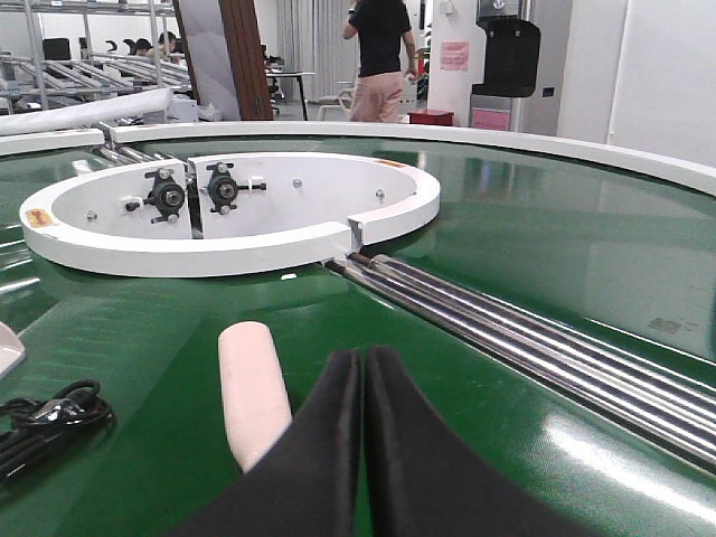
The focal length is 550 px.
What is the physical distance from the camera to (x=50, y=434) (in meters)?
0.36

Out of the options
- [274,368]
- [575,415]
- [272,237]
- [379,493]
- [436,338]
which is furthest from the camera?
[272,237]

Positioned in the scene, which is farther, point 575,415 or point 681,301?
point 681,301

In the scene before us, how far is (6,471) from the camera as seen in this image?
335 mm

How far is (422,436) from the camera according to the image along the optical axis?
85 millimetres

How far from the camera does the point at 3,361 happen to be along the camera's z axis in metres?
0.46

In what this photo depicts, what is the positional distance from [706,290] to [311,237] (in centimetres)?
44.3

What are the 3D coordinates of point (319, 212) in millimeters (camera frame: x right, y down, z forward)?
(-83, -81, 1177)

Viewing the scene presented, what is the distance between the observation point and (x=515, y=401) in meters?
0.42

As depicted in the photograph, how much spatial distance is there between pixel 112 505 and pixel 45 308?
308 millimetres

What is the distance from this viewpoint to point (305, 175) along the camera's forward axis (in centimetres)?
116.9

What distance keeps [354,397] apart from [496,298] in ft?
1.69

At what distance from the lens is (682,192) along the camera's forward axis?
0.98m

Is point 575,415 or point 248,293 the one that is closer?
point 575,415

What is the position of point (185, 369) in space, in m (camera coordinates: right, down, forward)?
(-0.143, 0.099, 0.459)

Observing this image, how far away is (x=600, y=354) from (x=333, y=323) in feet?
0.79

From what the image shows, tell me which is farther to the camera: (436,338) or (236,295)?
(236,295)

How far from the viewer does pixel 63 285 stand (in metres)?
0.61

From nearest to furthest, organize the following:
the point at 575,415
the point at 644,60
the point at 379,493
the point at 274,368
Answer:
1. the point at 379,493
2. the point at 274,368
3. the point at 575,415
4. the point at 644,60

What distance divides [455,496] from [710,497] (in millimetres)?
344

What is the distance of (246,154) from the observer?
115.3 centimetres

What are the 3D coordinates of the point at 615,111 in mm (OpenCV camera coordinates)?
(1547, -834, 3340)

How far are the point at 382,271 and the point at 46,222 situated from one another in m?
0.43
